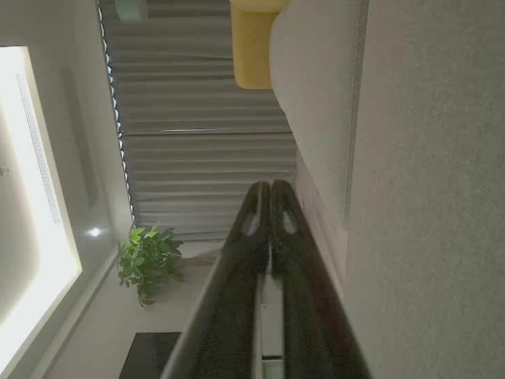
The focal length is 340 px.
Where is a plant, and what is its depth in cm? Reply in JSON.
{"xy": [149, 255], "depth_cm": 331.8}
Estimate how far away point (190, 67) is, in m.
3.54
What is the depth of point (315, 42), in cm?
71.8
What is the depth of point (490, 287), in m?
0.17
